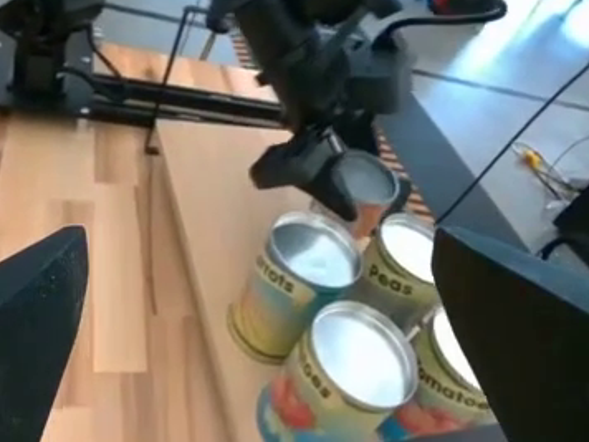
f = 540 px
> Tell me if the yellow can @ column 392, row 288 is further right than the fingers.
Yes
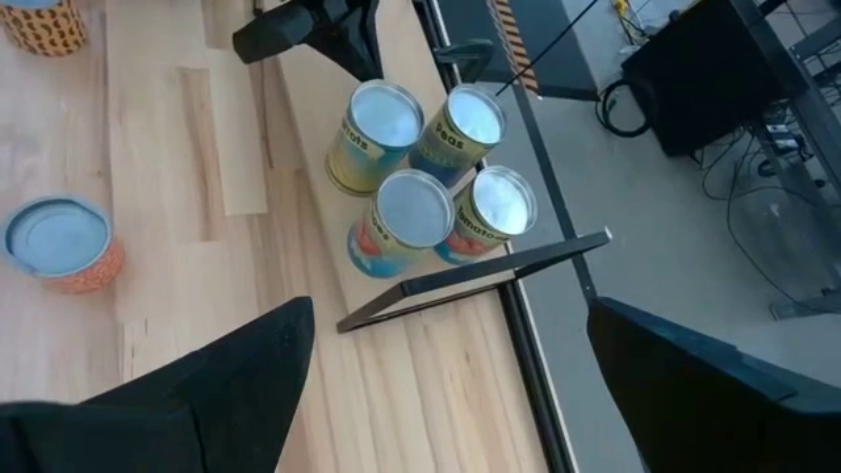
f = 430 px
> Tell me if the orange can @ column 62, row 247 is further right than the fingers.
No
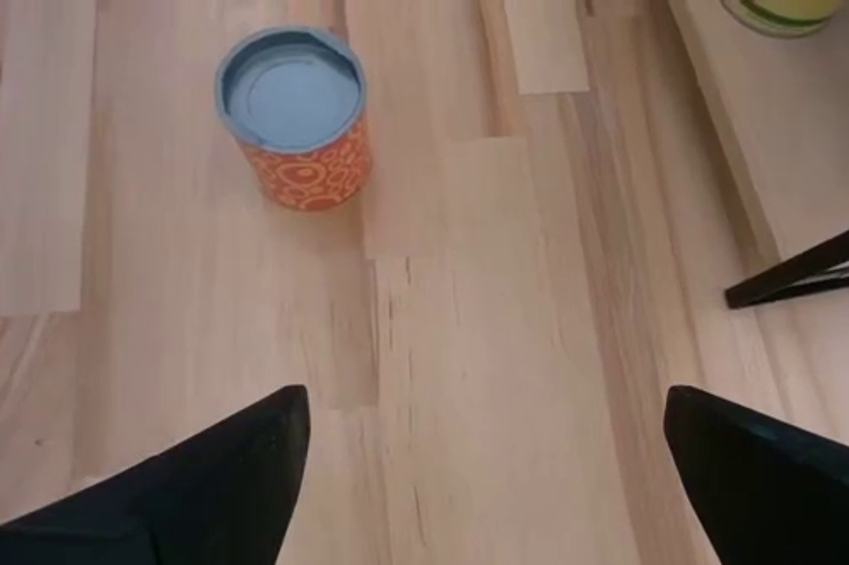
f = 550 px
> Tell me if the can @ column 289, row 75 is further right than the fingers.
No
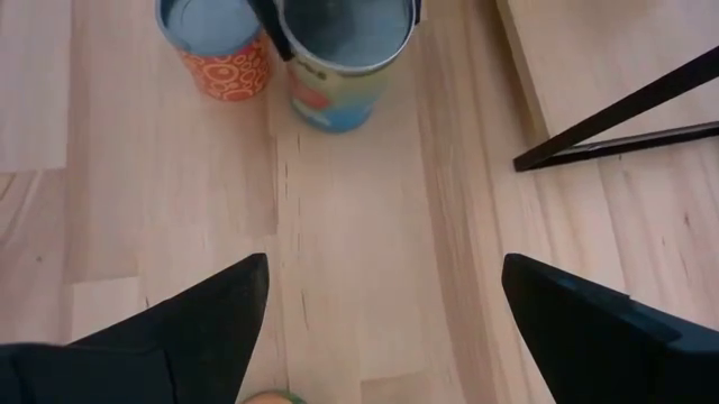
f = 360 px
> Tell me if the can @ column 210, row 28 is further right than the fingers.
No
